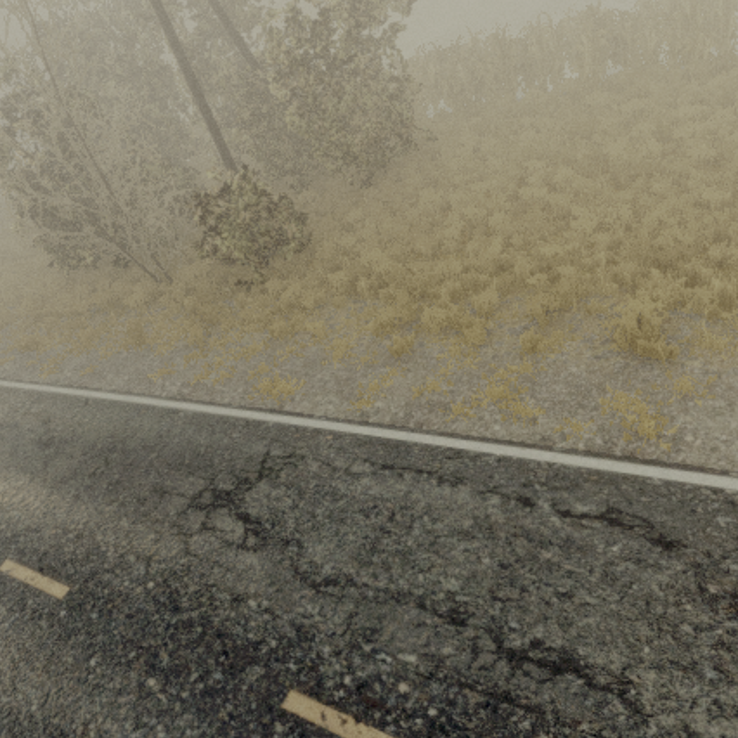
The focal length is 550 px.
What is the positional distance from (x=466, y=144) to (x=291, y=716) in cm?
1376

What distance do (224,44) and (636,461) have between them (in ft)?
62.8

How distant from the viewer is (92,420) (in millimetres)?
11442

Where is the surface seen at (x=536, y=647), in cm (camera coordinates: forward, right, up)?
(531, 163, -268)

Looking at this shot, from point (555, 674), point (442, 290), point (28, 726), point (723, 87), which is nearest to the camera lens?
point (555, 674)

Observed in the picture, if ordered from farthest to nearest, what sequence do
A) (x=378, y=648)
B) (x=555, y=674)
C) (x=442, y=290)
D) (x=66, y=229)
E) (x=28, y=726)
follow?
1. (x=66, y=229)
2. (x=442, y=290)
3. (x=28, y=726)
4. (x=378, y=648)
5. (x=555, y=674)

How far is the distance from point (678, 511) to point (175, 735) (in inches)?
230

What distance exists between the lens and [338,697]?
5.62 meters

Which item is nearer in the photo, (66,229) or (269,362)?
(269,362)

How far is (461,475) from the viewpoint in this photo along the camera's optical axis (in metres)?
7.21

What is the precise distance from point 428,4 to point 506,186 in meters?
34.2

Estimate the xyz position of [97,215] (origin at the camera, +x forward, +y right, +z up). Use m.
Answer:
(16.18, -7.74, 4.41)

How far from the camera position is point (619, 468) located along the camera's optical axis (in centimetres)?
651

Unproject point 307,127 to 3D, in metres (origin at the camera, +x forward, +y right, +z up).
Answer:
(13.20, -1.43, 5.74)

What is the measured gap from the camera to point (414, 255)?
499 inches

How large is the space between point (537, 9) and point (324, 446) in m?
27.4

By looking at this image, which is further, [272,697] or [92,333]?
[92,333]

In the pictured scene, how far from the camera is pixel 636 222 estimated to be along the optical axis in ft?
34.0

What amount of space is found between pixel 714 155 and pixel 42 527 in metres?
14.2

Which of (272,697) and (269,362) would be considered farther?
(269,362)

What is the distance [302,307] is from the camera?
12.2 meters

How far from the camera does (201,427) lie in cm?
1000

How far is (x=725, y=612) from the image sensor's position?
16.3 feet
